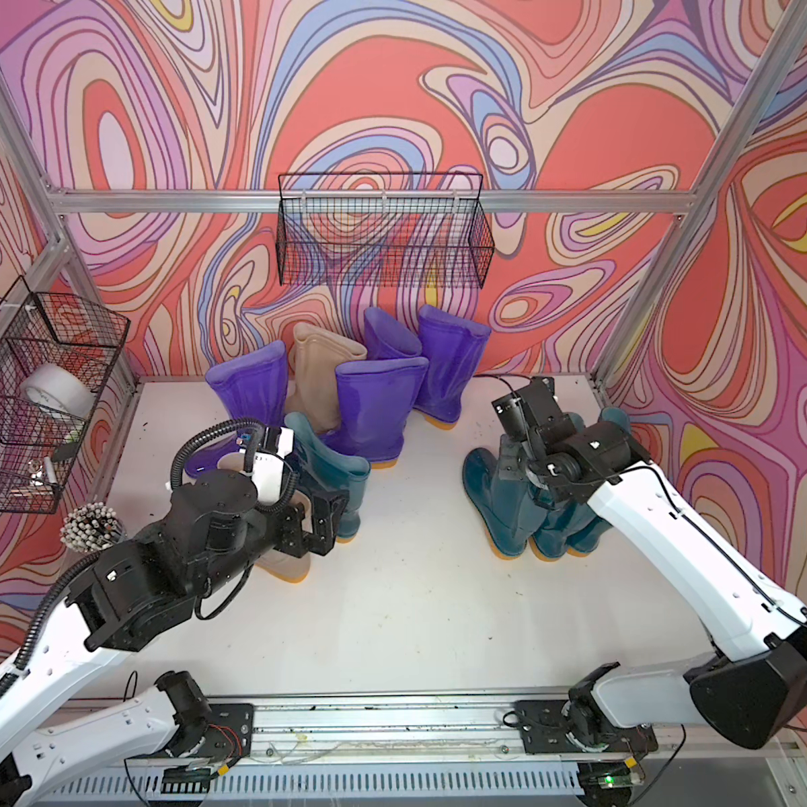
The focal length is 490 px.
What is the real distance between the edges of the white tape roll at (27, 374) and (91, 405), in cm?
11.5
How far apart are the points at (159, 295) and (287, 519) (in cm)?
75.8
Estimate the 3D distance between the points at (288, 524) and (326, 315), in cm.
70.4
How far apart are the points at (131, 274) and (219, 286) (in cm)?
18.1
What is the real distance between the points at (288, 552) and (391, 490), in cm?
50.8
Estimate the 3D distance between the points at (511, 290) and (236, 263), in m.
0.60
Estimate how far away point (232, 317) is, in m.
1.13
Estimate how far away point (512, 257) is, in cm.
103.1
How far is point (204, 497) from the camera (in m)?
0.42
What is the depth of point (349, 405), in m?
0.94
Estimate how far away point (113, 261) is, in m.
1.01
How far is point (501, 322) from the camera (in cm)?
116.0
